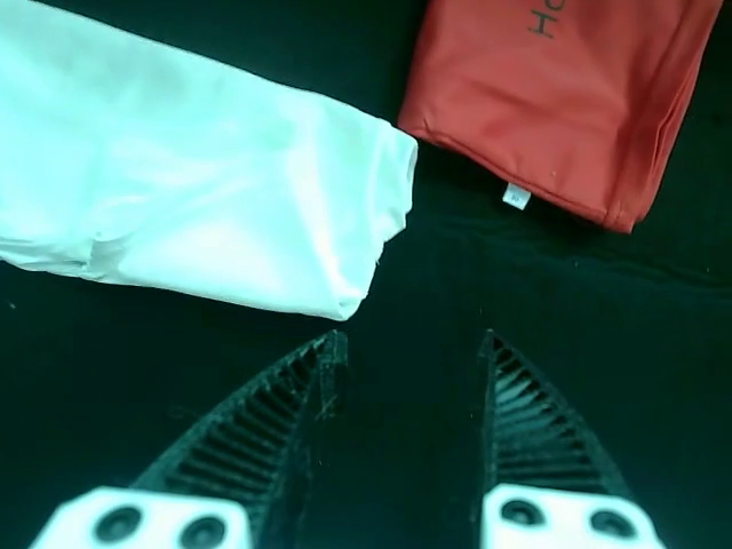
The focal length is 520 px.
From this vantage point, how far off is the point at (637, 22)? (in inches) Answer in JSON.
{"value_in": 12.3}

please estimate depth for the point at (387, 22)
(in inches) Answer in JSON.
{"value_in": 12.5}

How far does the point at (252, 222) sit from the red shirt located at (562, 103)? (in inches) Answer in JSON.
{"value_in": 7.5}

